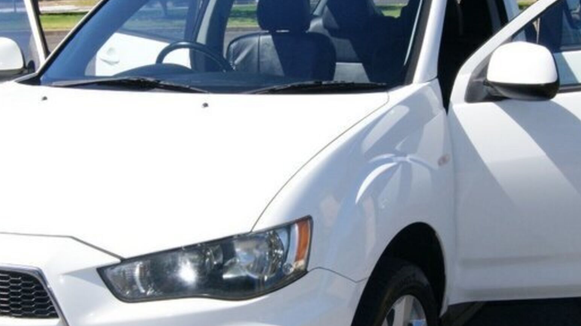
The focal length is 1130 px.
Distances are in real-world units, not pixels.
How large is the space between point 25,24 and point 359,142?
2.58 meters

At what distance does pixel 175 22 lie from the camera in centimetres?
513

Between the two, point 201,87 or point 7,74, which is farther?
point 7,74

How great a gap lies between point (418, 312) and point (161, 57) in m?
1.67

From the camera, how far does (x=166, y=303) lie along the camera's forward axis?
305cm

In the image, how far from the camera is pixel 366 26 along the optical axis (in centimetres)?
445

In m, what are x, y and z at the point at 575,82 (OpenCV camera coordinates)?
(1.16, -0.32, 4.59)

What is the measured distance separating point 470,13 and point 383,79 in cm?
125

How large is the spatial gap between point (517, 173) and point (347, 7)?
3.13 ft

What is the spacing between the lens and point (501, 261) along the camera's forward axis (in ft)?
14.1

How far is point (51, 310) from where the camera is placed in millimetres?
3072

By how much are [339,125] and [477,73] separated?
852mm

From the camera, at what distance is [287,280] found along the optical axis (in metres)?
3.12

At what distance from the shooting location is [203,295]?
3059mm

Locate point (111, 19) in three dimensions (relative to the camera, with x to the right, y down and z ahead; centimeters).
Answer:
(-79, -63, 498)

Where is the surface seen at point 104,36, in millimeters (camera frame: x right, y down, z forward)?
(-802, -544, 4901)

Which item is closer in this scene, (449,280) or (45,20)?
(449,280)

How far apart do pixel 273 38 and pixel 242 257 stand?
1.65 m

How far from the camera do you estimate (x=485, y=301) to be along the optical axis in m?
4.44

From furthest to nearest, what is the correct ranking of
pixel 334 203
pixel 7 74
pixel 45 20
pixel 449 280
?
pixel 45 20
pixel 7 74
pixel 449 280
pixel 334 203

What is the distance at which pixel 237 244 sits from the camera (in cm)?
310

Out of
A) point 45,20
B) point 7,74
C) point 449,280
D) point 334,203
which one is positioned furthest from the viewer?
point 45,20

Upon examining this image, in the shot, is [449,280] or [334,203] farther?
[449,280]
